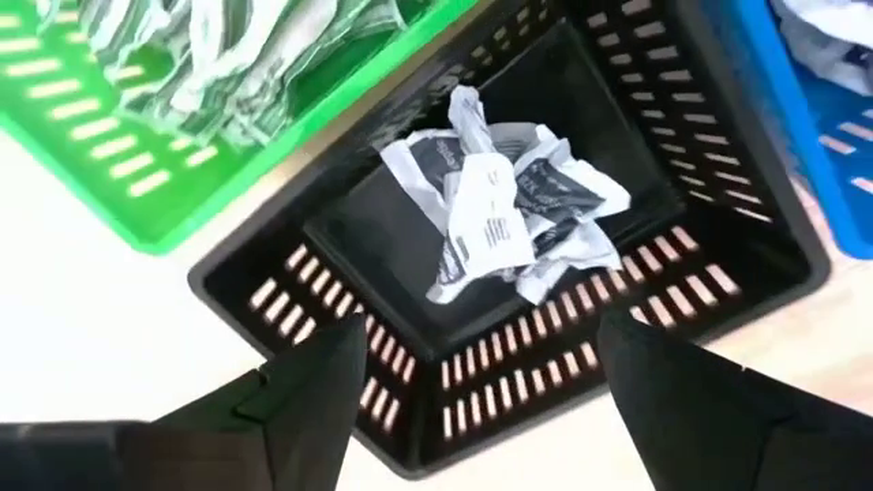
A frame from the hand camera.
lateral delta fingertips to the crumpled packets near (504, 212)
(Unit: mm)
The lateral shift required before the jaws line up with the crumpled packets near (504, 212) is 9 mm right.

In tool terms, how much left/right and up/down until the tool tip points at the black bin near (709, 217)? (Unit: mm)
To point right at the black bin near (709, 217), I need to shift 83 mm right and 14 mm up.

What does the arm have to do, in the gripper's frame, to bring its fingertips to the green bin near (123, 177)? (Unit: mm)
For the tool tip to get to the green bin near (123, 177), move it 105 mm left, 31 mm up and 34 mm forward.

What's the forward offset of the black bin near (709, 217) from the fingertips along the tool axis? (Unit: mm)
The fingertips would draw even with the black bin near (709, 217) after a forward move of 50 mm.

